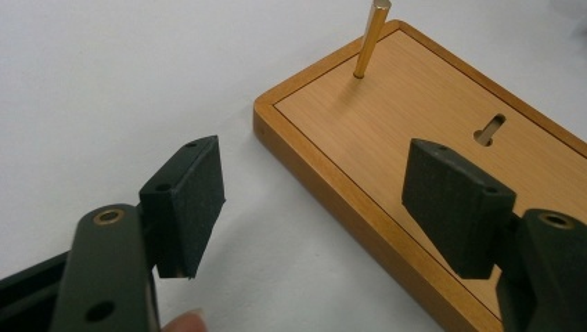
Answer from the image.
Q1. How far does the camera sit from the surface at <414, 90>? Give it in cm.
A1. roughly 15.7 cm

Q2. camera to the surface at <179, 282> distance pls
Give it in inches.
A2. roughly 4.6 in

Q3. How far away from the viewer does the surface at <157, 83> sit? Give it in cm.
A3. roughly 16.6 cm

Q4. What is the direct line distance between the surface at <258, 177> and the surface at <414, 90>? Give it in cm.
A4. roughly 9.3 cm

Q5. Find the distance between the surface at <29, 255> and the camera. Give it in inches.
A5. roughly 4.5 in

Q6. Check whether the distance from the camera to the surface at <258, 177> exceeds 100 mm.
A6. yep

